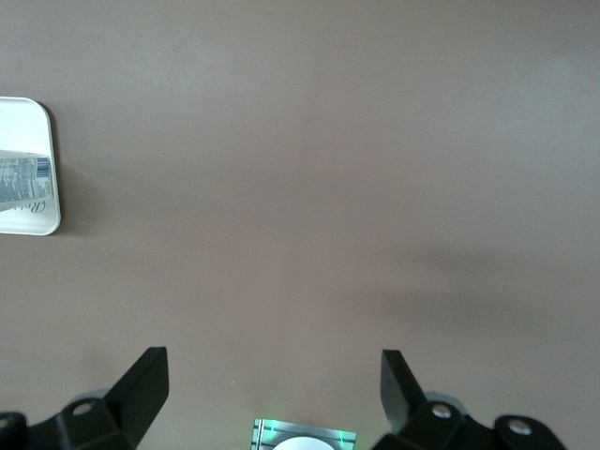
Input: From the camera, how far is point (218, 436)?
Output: It's roughly 69.3 centimeters from the lens.
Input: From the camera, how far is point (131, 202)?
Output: It's roughly 59.8 centimeters from the lens.
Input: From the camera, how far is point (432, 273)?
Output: It's roughly 59.6 centimeters from the lens.
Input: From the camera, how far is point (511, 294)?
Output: It's roughly 59.7 centimeters from the lens.
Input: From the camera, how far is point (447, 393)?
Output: It's roughly 64.4 centimeters from the lens.
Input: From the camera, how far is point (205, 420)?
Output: It's roughly 68.7 centimeters from the lens.
